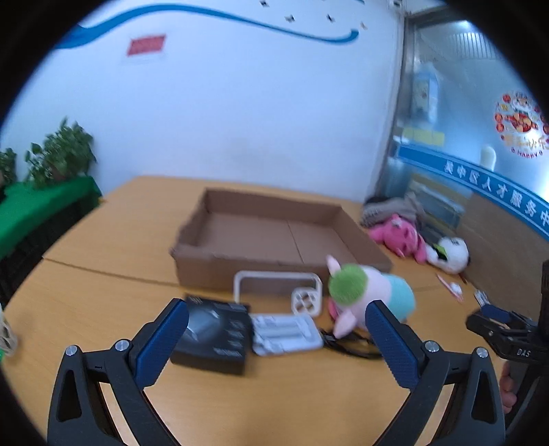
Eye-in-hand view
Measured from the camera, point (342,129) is 98.0 cm away.
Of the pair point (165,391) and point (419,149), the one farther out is point (419,149).
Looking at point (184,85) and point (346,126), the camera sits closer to point (184,85).
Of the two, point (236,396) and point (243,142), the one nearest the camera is point (236,396).
